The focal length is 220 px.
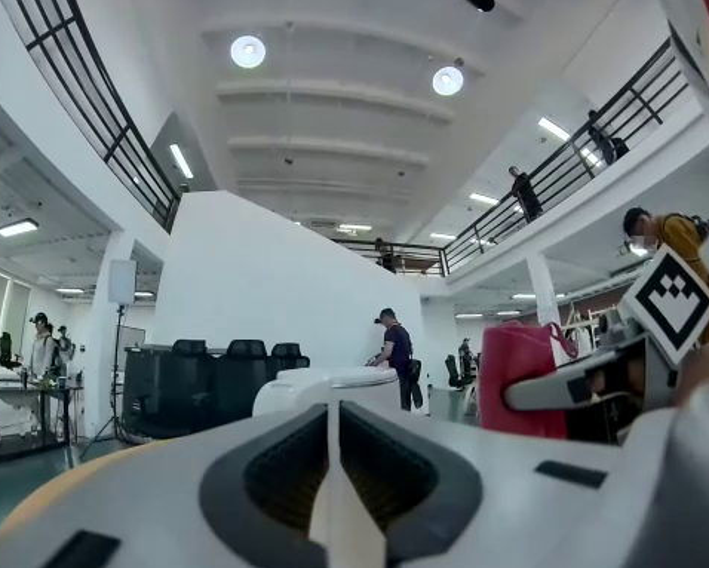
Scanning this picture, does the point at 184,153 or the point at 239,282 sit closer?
the point at 239,282

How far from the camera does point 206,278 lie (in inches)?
112.68

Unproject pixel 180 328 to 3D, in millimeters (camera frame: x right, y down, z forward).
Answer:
(-2415, 612, 2553)

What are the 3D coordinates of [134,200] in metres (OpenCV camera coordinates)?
(-2.673, -1.068, 1.930)

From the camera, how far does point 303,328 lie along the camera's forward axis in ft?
10.140

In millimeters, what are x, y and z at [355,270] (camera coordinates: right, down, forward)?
(14, -215, 3582)

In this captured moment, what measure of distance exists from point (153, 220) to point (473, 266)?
6.159 m

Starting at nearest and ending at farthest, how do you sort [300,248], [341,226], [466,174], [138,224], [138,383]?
1. [138,383]
2. [138,224]
3. [300,248]
4. [466,174]
5. [341,226]

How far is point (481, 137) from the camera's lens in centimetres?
454.8

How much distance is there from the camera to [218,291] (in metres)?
2.867

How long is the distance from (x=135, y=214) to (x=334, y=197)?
21.024 feet

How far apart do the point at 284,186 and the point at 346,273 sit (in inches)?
191.81

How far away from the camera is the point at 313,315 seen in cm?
318.8

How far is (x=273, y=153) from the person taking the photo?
5.594 metres

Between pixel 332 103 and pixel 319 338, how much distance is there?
534.6 centimetres

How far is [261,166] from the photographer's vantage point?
5970 millimetres

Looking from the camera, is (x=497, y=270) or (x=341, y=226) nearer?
(x=497, y=270)

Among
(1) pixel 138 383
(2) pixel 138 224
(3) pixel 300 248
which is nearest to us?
(1) pixel 138 383

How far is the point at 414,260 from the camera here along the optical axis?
631.9 cm

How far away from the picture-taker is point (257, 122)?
15.363 feet

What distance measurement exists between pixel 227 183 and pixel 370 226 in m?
5.675

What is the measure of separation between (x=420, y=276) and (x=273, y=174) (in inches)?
210.12

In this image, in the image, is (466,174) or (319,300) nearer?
(319,300)
